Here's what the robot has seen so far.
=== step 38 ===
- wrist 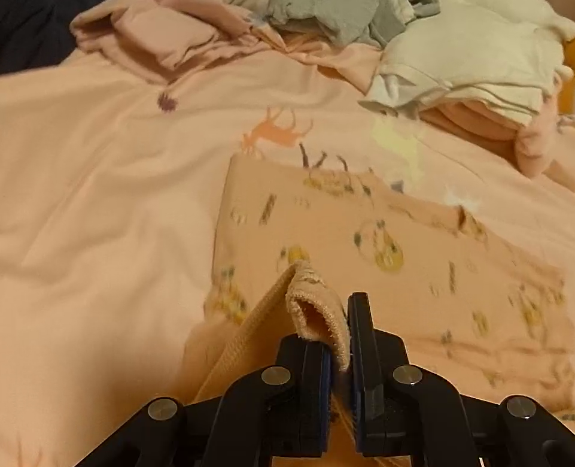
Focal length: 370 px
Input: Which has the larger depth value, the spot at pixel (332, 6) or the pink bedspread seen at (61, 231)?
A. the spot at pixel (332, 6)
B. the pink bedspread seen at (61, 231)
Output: A
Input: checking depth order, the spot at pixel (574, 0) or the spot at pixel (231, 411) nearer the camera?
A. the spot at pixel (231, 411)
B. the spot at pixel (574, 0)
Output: A
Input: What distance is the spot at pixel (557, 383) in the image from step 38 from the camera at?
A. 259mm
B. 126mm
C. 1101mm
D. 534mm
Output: A
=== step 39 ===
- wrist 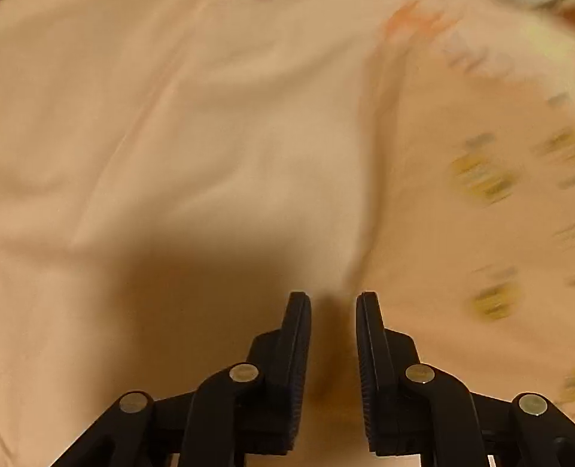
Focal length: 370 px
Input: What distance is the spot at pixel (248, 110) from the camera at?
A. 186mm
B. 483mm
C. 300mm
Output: A
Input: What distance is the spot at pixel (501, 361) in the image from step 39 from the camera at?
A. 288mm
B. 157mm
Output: B
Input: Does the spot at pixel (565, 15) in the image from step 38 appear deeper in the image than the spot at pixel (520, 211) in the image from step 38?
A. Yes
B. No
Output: A
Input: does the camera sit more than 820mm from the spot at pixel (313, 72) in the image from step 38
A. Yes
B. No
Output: B
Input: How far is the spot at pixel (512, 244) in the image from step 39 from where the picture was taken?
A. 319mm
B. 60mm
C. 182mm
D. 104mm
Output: C
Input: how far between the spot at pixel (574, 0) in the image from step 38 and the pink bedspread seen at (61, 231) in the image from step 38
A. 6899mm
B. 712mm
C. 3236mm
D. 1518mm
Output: D
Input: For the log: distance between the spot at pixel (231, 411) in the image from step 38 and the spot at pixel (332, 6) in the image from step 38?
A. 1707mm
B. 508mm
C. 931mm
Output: B
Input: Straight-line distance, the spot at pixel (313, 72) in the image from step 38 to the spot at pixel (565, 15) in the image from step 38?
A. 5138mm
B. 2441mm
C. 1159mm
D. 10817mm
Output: C
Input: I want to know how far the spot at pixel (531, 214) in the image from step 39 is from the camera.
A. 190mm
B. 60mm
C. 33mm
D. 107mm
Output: A
